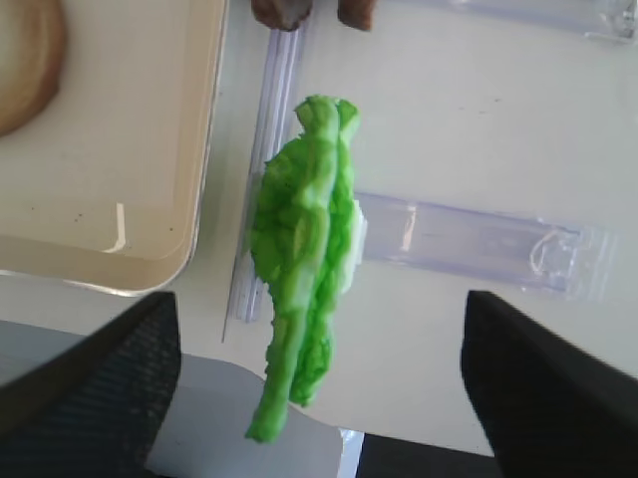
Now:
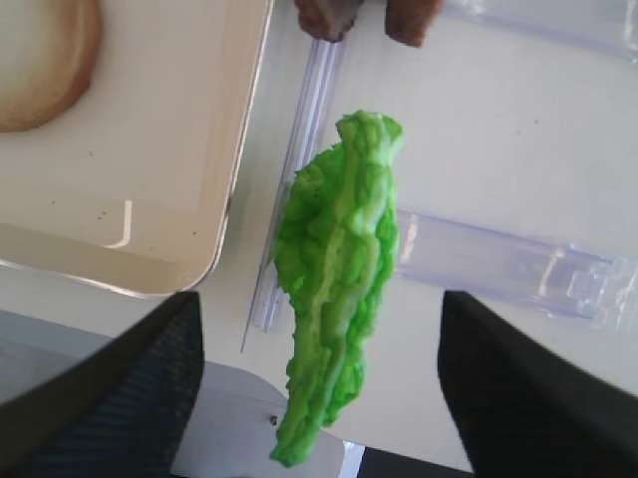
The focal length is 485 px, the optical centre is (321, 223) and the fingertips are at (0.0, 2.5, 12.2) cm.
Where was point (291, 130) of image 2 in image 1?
[256, 122]
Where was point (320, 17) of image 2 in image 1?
[270, 5]
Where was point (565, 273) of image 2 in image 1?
[535, 246]
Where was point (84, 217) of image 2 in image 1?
[63, 221]
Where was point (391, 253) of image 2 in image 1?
[347, 228]
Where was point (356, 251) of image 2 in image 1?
[312, 227]
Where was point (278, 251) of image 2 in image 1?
[254, 242]
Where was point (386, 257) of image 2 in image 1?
[342, 231]
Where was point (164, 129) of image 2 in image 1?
[134, 128]
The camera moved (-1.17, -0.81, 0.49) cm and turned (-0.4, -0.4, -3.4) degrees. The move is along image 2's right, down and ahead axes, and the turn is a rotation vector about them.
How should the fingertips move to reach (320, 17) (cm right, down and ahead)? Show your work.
In image 1: (270, 5)
Lens distortion: small
With the camera's turn undone = (270, 5) rotated by (0.4, 0.4, 3.4) degrees = (286, -1)
Parallax in x = 286 - 320 = -34 px
Pixels from centre = 286 - 321 = -35 px
Depth = (focal length * move right - pixels from centre * move ahead) / parallax = (485 * (-1.17) - (-35) * 0.49) / (-34) = (-567.45 - (-17.15)) / (-34) = -550.3 / (-34) = 16.2 cm
Right of the camera = (x - centre x) * depth / focal length = (320 - 321) * 16.2 / 485 = 0.0 cm
Down from the camera = (y - centre y) * depth / focal length = (17 - 223) * 16.2 / 485 = -6.9 cm
Offset = (right, down, depth) - fingertips = (0.0, -6.9, 16.2) - (0.0, 2.5, 12.2) = (0.0, -9.4, 4.0) cm
Between the fingers? no
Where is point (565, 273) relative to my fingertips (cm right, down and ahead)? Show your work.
In image 1: (535, 246)
Lens distortion: small
With the camera's turn undone = (535, 246) rotated by (0.4, 0.4, 3.4) degrees = (537, 255)
Parallax in x = 537 - 565 = -28 px
Pixels from centre = 537 - 321 = 216 px
Depth = (focal length * move right - pixels from centre * move ahead) / parallax = (485 * (-1.17) - 216 * 0.49) / (-28) = (-567.45 - 105.84) / (-28) = -673.29 / (-28) = 24.0 cm
Right of the camera ~ 11.9 cm
Down from the camera ~ 2.4 cm
Offset = (right, down, depth) - fingertips = (11.9, 2.4, 24.0) - (0.0, 2.5, 12.2) = (11.9, -0.1, 11.8) cm
Between the fingers? no
